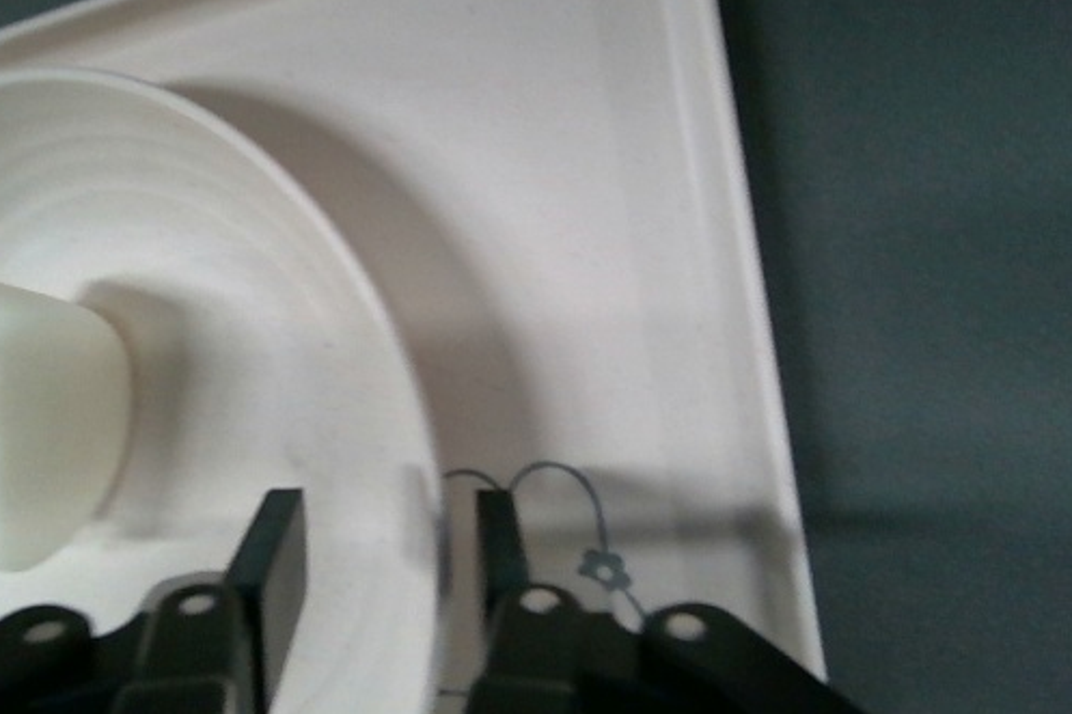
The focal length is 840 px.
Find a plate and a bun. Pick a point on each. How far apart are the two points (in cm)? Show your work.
Plate: pixel (158, 147), depth ~ 19.1 cm
Bun: pixel (7, 421), depth ~ 16.6 cm
Difference in the image plane ~ 6.2 cm
Depth difference = 19.1 - 16.6 = 2.5 cm
Total distance = sqrt(difference in the image plane**2 + depth difference**2) = sqrt(6.2**2 + 2.5**2) = 6.7 cm
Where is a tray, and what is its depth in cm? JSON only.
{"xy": [592, 165], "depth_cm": 16.3}
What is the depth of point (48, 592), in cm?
21.8
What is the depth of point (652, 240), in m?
0.16
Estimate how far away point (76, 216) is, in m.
0.21
